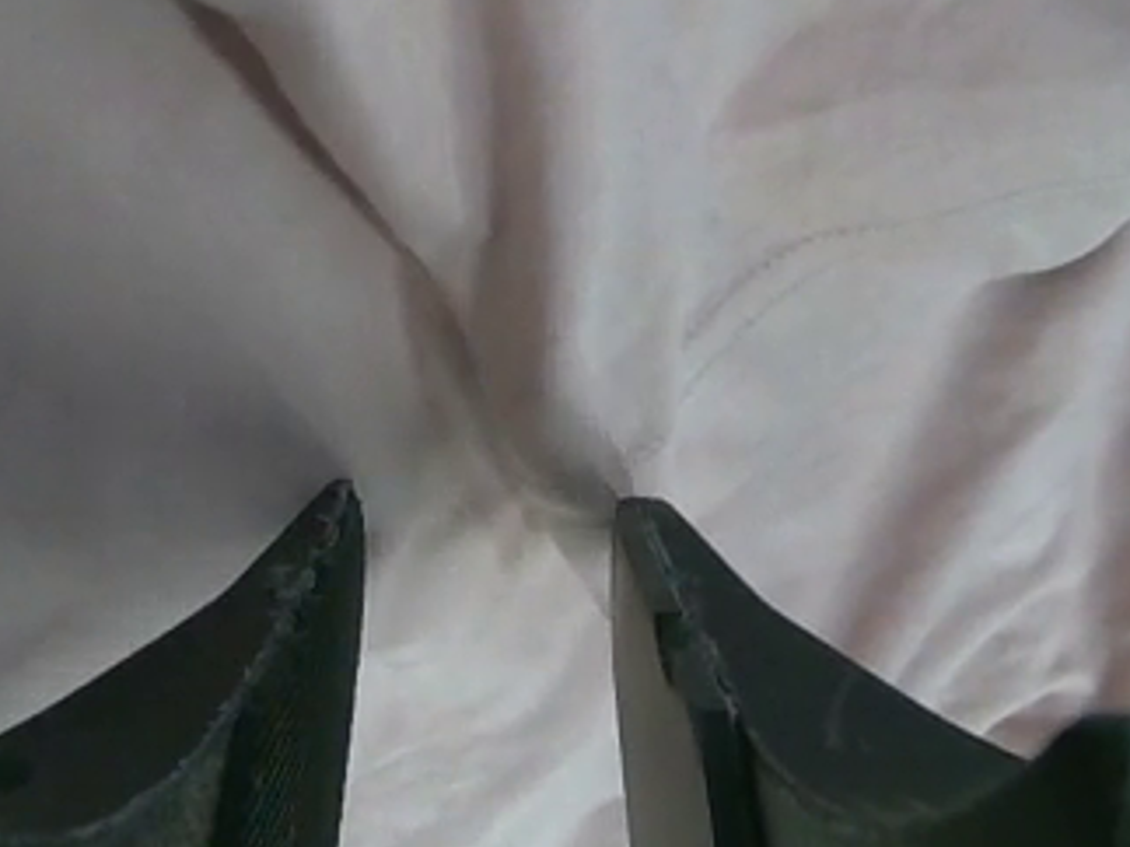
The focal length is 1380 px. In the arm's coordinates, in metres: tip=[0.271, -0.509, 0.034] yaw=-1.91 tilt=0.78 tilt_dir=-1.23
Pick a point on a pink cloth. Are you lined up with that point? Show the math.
Pink cloth: at (106, 22)
Where the gripper would land, going straight down: (417, 459)
Offset right in the picture ≈ -0.032 m
Offset up in the picture ≈ 0.055 m
Picture right, in the arm's axes = (cos(yaw), sin(yaw)) = (cos(-1.91), sin(-1.91)) = (-0.333, -0.943)
Picture up, in the arm's axes = (-sin(yaw), cos(yaw)) = (0.943, -0.333)
Move = offset right · picture right + offset up · picture up = -0.032 · (-0.333, -0.943) + 0.055 · (0.943, -0.333) = (0.063, 0.012) m
Target = tip + move = (0.271, -0.509) + (0.063, 0.012) = (0.334, -0.497) m
Distance to move = √(0.063² + 0.012²) = 0.064 m
Lined up (within 0.02 m)? 0.064 ≥ 0.02, so no
